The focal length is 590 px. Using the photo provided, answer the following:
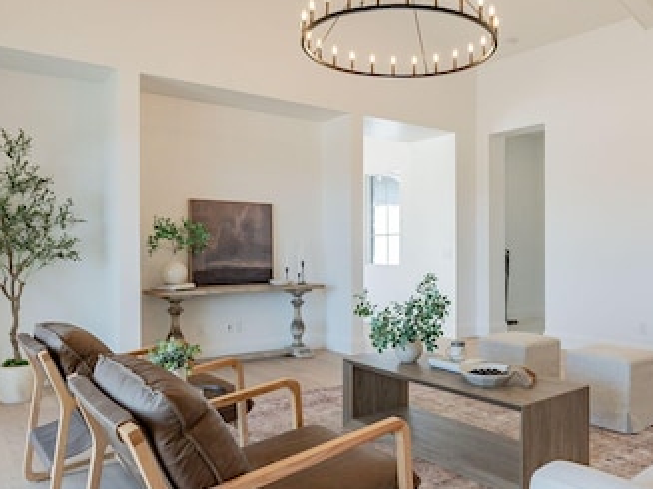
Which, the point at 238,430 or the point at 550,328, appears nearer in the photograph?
the point at 238,430

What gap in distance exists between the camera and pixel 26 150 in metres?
5.25

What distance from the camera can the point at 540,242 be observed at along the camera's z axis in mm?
8804

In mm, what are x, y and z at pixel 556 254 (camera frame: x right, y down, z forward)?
(2593, 114, 6337)

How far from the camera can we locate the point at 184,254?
5.94 metres

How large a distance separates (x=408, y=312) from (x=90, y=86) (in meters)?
3.70

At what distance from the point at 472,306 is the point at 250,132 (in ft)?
11.2

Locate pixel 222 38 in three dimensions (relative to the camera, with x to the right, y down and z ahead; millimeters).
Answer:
(-892, -1847, 5515)

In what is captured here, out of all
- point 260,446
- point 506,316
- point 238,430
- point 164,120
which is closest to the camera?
point 260,446

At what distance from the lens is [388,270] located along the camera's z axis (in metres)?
8.80

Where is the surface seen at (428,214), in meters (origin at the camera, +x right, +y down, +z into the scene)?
(1.44, -0.41, 8.02)

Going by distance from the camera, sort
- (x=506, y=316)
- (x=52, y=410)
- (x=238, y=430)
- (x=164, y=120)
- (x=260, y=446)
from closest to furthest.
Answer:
(x=260, y=446) → (x=238, y=430) → (x=52, y=410) → (x=164, y=120) → (x=506, y=316)

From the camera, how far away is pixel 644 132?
17.8 ft

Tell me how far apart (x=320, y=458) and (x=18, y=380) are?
3802 millimetres

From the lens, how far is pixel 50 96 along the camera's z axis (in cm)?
535

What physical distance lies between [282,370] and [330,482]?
3807mm

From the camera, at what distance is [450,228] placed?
744 cm

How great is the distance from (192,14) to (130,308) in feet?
8.45

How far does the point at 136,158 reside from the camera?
5.15 meters

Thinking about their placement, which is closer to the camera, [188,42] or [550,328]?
[188,42]

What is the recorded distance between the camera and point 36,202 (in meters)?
5.13

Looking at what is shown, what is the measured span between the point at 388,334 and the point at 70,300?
127 inches

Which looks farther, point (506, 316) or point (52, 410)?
point (506, 316)
